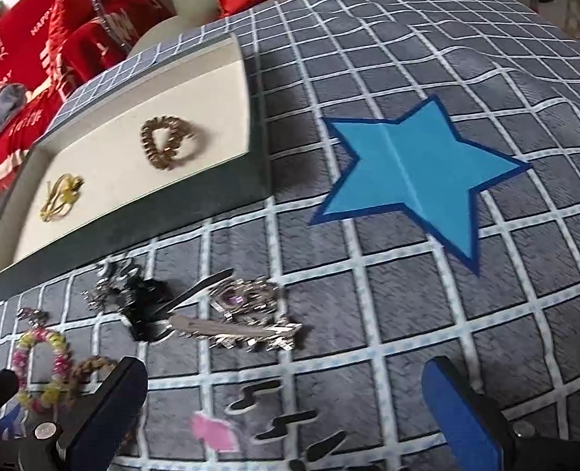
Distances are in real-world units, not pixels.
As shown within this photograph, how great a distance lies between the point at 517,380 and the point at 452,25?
337mm

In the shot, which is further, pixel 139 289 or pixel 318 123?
pixel 318 123

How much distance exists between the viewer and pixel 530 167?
0.15m

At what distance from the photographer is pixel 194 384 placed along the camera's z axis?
13.7 cm

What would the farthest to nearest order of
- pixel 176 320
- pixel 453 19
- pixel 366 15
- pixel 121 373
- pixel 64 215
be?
pixel 366 15
pixel 453 19
pixel 64 215
pixel 176 320
pixel 121 373

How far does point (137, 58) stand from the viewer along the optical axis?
44.5 centimetres

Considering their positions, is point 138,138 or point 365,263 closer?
point 365,263

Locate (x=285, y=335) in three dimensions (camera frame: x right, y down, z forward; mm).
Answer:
(-2, 44, 139)

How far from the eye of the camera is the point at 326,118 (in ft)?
0.70

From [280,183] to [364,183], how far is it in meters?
0.05

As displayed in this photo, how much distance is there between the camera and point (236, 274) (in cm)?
16.4

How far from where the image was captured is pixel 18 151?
2.794ft

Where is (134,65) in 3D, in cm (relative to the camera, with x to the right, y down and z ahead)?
(-24.4, -27.9, 43.0)

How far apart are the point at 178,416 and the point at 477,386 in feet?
0.44

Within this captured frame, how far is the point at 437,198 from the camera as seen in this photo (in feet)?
0.52

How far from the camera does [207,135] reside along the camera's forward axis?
23.7 centimetres

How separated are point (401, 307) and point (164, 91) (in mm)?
317
